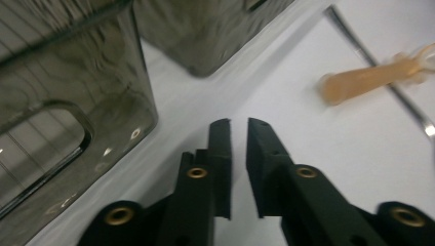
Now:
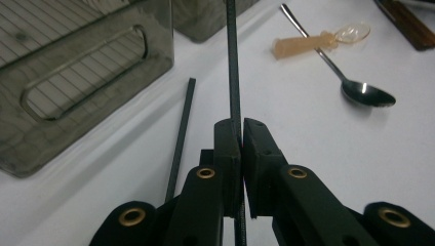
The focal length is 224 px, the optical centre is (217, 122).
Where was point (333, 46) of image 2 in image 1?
[416, 79]
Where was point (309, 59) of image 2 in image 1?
[378, 104]
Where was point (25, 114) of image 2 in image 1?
out of view
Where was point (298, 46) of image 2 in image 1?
[361, 84]
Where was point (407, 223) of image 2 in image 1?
on the gripper
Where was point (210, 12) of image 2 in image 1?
[221, 31]
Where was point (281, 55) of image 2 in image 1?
[336, 100]
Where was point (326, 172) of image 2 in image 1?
out of view
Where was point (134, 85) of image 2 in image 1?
[76, 181]
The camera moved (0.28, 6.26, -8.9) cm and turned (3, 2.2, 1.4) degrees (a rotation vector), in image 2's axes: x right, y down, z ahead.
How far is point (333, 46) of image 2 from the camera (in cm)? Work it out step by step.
Match in image 1: (416, 79)
Lens distortion: small
Corrected for the turn = (416, 79) rotated by (-3, -2.2, -1.4) degrees = (399, 88)
Parallax in x = 399 − 333 = 66 px
Pixels from centre = 399 − 217 = 182 px
Depth = (focal length × move right − pixels from centre × move ahead) ÷ parallax = (224 × 0.28 − 182 × (-8.9)) ÷ 66 = (62.72 − (-1619.8)) ÷ 66 = 1682.52 ÷ 66 = 25.5 cm
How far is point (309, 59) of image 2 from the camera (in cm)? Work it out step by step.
Match in image 1: (378, 104)
Lens distortion: small
Corrected for the turn = (378, 104) rotated by (-3, -2.2, -1.4) degrees = (364, 112)
Parallax in x = 364 − 309 = 55 px
Pixels from centre = 364 − 217 = 147 px
Depth = (focal length × move right − pixels from centre × move ahead) ÷ parallax = (224 × 0.28 − 147 × (-8.9)) ÷ 55 = (62.72 − (-1308.3)) ÷ 55 = 1371.02 ÷ 55 = 24.9 cm
